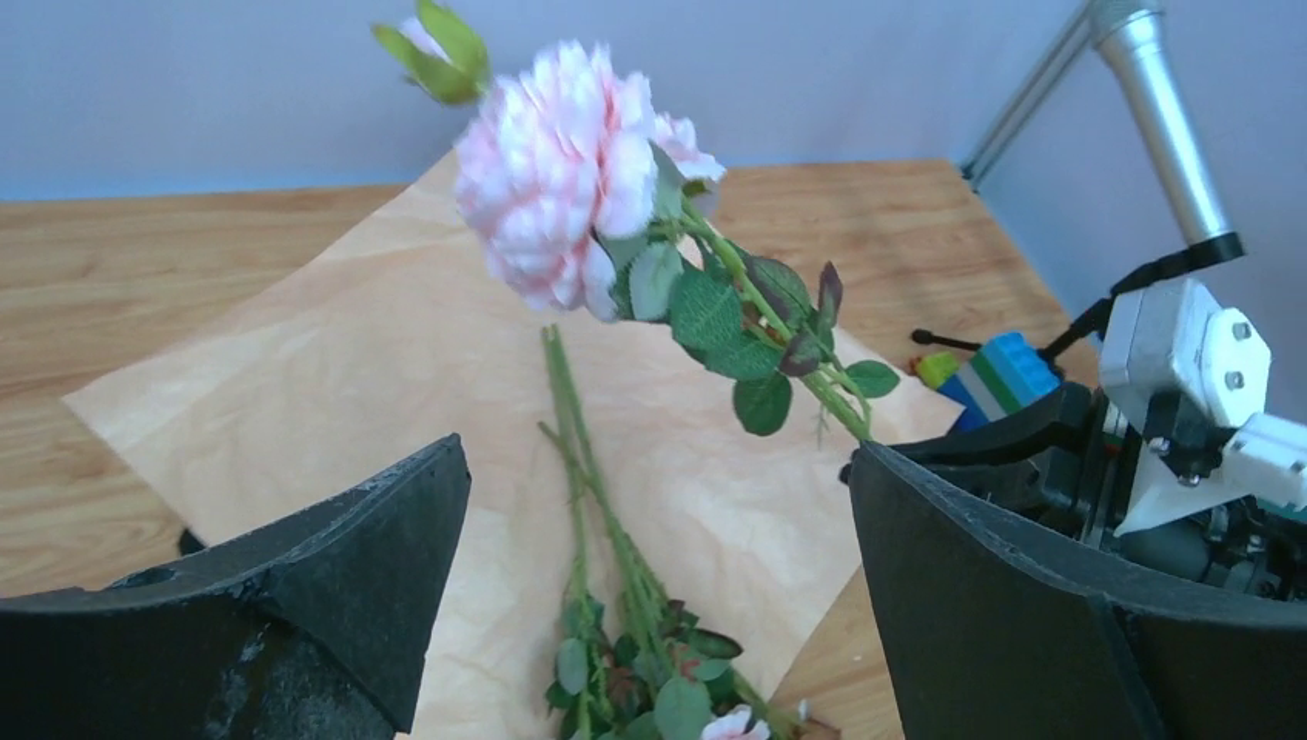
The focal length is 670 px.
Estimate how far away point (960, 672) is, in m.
0.10
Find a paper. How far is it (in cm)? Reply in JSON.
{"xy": [378, 358], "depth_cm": 56.4}
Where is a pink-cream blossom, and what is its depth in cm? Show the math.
Pixel: (555, 185)
Edge pixels: (534, 307), (577, 42)
Size in the image = sqrt((577 - 534)^2 + (307 - 42)^2) = 268 px
True size: about 7.5 cm
Distance = focal length * true size / size in the image = 670 * 7.5 / 268 = 18.8 cm
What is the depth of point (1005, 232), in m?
0.89
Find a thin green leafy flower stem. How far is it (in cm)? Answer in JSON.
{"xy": [819, 381], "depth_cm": 29.4}
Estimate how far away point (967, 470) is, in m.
0.29
